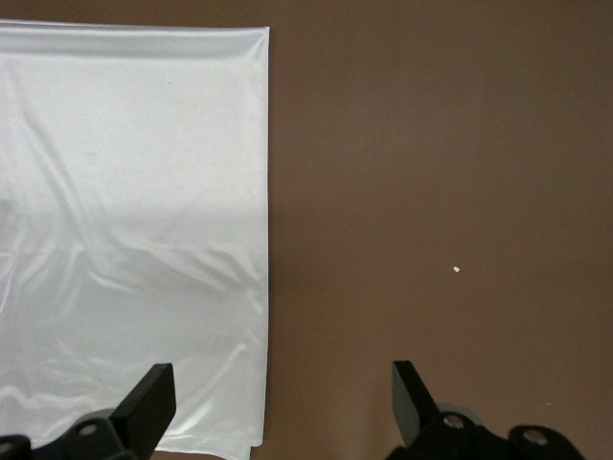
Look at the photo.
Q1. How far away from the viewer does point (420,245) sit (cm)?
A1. 59 centimetres

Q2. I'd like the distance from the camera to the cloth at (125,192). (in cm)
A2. 58 centimetres

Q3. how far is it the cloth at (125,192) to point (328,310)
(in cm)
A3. 37 centimetres

